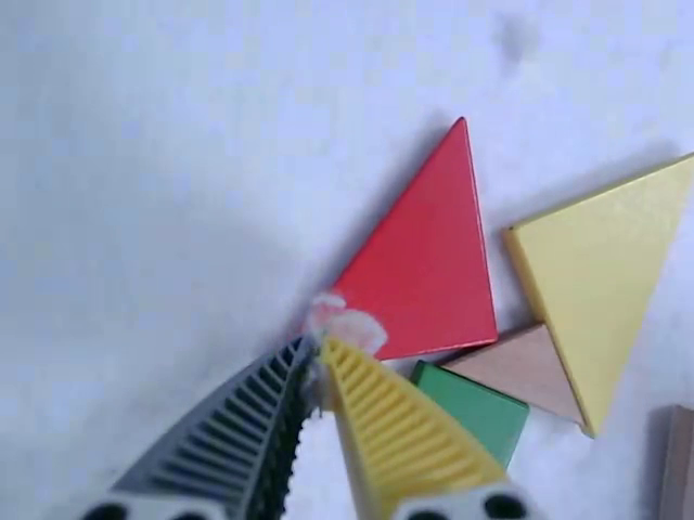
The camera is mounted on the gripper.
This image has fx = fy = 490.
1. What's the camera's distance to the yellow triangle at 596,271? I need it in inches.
5.7 in
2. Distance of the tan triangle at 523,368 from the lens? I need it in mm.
144 mm
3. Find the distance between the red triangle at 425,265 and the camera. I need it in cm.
14.1 cm
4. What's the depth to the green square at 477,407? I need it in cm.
14.2 cm
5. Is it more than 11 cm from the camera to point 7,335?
Yes
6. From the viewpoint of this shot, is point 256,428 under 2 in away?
No
